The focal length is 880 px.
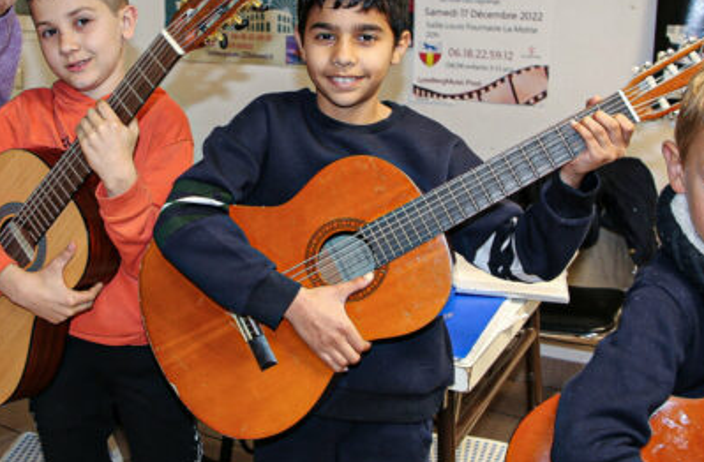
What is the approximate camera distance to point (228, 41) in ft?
11.5

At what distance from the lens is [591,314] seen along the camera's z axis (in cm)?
296

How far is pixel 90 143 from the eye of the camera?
5.24 feet

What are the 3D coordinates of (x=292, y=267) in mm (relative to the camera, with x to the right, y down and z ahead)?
(-114, 67, 1649)

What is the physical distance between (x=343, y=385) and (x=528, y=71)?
181 centimetres

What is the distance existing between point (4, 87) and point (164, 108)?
465 mm

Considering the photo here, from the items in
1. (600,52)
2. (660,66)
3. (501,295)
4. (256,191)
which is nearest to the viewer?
(660,66)

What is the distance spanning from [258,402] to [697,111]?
88cm

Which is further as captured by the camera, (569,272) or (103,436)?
(569,272)

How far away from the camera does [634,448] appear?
3.98 ft

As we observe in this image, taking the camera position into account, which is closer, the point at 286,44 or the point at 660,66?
the point at 660,66

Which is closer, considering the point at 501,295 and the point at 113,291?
the point at 113,291

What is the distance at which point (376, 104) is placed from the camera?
67.4 inches

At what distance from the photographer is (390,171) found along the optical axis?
1.58m

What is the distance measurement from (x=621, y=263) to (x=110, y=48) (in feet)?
6.51

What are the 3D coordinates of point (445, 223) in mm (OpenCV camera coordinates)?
(158, -15, 1534)

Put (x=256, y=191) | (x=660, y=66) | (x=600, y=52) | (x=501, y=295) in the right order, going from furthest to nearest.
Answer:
(x=600, y=52) → (x=501, y=295) → (x=256, y=191) → (x=660, y=66)

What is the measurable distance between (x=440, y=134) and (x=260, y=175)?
35cm

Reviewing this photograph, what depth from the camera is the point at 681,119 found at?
4.29 ft

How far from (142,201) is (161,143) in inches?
7.0

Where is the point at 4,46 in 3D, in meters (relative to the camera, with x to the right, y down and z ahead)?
(-0.79, -0.42, 1.93)

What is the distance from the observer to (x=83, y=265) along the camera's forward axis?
5.59ft

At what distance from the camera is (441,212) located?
1534 millimetres
